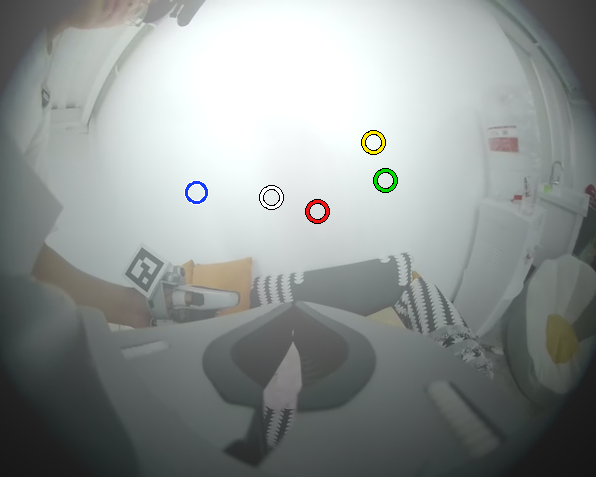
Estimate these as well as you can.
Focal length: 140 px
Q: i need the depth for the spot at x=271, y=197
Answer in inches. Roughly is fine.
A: Its depth is about 24 inches.
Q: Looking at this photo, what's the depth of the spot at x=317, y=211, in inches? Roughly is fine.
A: The spot at x=317, y=211 sits about 24 inches away.
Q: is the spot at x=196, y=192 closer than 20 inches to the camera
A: No.
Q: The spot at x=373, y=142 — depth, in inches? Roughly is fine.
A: Depth: 19 inches.
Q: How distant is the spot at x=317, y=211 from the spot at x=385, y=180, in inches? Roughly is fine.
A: Roughly 13 inches in a straight line.
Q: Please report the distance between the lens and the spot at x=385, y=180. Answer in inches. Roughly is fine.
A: Estimated at 21 inches.
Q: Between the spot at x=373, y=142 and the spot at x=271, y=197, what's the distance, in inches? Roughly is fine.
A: About 20 inches apart.
